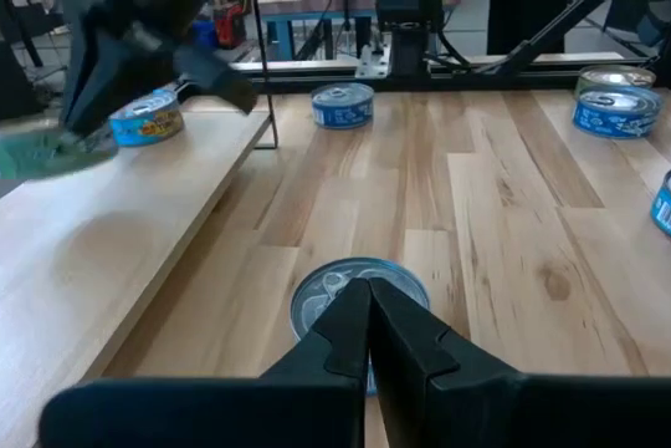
<question>What is the true 3D distance from the blue-labelled tin at (341,100) to the silver-lidded tin at (319,288), in cm?</question>
<answer>33.8</answer>
<question>Which object, the blue-labelled tin at (341,100) or the silver-lidded tin at (319,288), has more distance to the camera?</question>
<answer>blue-labelled tin</answer>
<question>Can you estimate how wide the blue-labelled tin at (341,100) actually is, in cm?</question>
<answer>7.8</answer>
